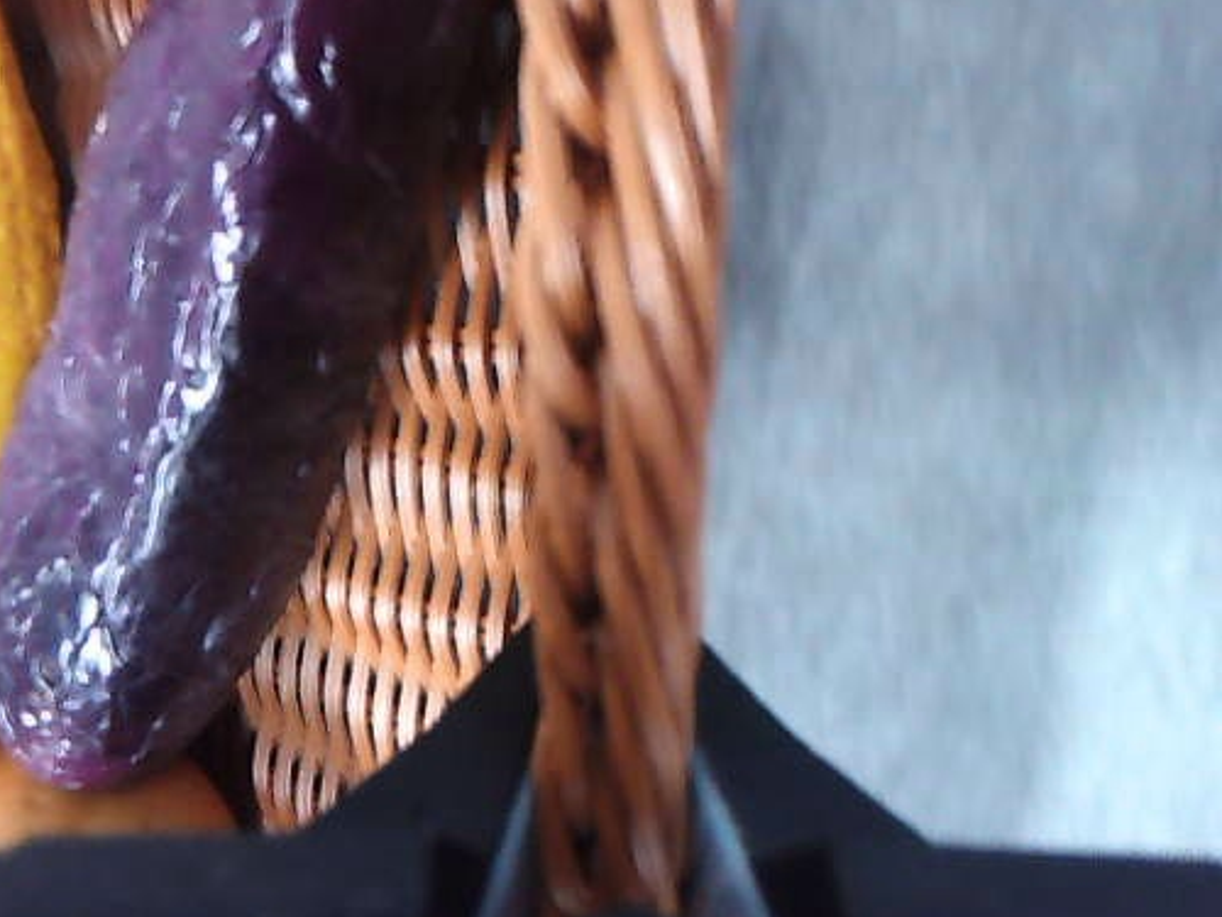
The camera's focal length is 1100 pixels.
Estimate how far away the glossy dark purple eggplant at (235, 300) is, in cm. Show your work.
Actual size: about 4.2 cm
Endpoints: (70, 252), (382, 343)
Size in the image = sqrt((382 - 70)^2 + (343 - 252)^2) = 325 px
Distance = focal length * actual size / size in the image = 1100 * 4.2 / 325 = 14.2 cm
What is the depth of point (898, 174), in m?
0.153
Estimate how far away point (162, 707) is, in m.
0.160
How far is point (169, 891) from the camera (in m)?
0.054
